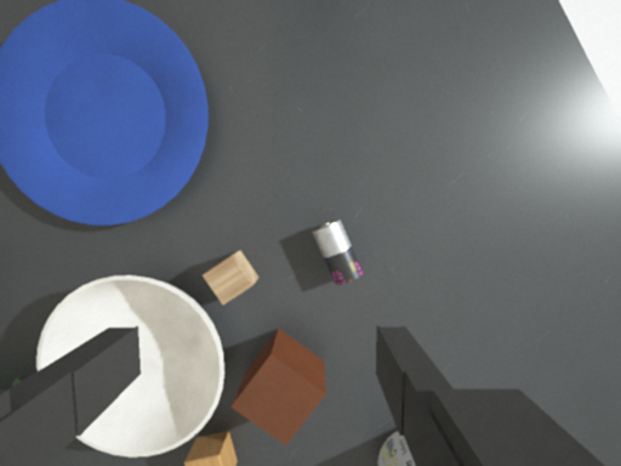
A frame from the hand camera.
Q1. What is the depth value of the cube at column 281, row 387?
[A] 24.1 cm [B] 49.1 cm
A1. A

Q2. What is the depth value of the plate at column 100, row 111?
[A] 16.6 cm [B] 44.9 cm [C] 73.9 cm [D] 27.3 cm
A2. D

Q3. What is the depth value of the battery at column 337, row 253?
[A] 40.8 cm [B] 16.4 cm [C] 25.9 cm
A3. C

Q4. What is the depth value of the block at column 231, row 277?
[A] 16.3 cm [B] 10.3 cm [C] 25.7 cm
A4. C

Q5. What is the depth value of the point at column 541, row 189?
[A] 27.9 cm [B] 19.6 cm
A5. A

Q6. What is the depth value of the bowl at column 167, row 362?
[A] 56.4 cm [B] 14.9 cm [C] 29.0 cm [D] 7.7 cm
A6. C

